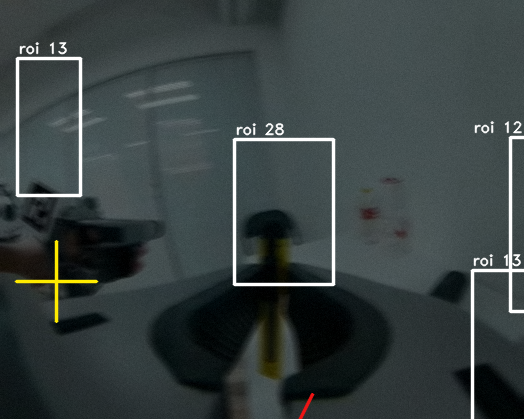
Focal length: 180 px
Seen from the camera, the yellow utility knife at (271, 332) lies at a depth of 10.7 cm.
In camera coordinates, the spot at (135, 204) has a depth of 160.2 cm.
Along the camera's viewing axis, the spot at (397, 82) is 39.9 cm out.
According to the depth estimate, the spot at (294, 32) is 102.3 cm from the camera.
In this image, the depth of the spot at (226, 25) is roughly 130.8 cm.
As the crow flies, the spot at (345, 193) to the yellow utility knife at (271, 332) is 94.4 cm.
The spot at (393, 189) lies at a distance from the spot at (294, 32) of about 147.1 cm.
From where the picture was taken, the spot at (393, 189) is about 53.7 cm away.
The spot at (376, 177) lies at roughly 64.9 cm from the camera.
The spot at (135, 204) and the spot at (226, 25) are 209.5 cm apart.
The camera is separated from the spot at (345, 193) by 92.2 cm.
